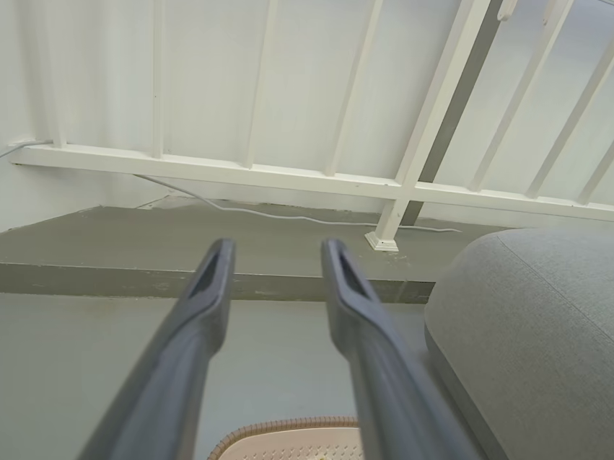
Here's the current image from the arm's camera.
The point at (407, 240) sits 41.2 inches from the camera.
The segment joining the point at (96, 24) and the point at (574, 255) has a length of 36.5 inches.
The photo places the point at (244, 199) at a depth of 40.8 inches.
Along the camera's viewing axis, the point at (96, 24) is 25.5 inches out.
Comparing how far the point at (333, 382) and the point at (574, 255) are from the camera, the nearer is the point at (574, 255).
